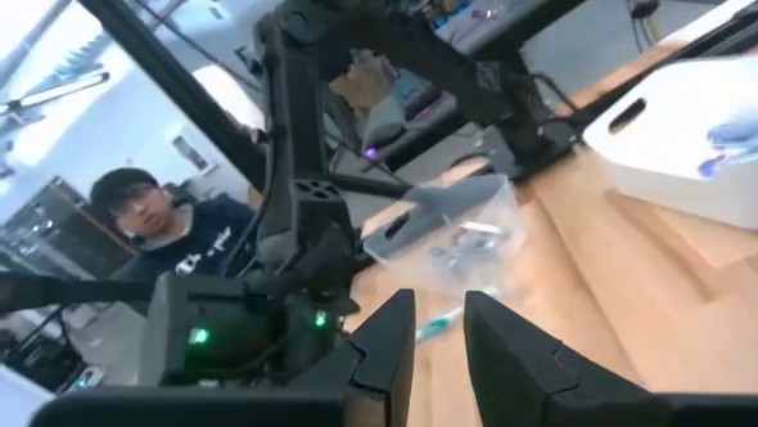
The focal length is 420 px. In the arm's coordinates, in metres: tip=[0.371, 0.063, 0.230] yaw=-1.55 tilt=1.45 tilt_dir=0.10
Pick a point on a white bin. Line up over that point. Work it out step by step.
White bin: pixel (700, 94)
Going straight down, the gripper lands: below the image
Gap right in the image ~ 0.228 m
Gap up in the image ~ 0.342 m
Image right, in the arm's axes = (cos(yaw), sin(yaw)) = (cos(-1.55), sin(-1.55)) = (0.021, -1.000)
Image up, in the arm's axes = (-sin(yaw), cos(yaw)) = (1.000, 0.021)
Move = gap right * image right + gap up * image up = 0.228 * (0.021, -1.000) + 0.342 * (1.000, 0.021) = (0.347, -0.221) m
Target = tip + move = (0.371, 0.063) + (0.347, -0.221) = (0.718, -0.158) m
Distance to move = sqrt(0.347**2 + (-0.221)**2) = 0.411 m
Lined up before the move (within 0.02 m)? 0.411 >= 0.02, so no
